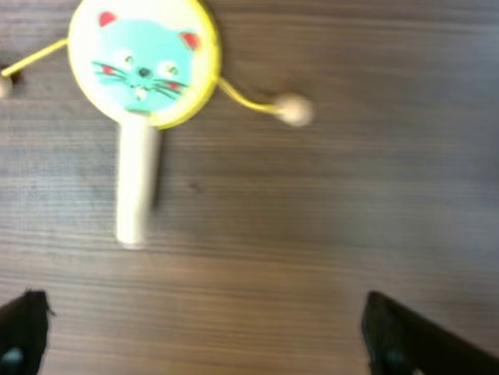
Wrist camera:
Determine whether the toy pellet drum at pixel (142, 45) is positioned to the right of the gripper in the frame.
No.
How far must the jaws travel forward to reach the level of the toy pellet drum at pixel (142, 45), in inches? A rough figure will do.
Around 2 inches.
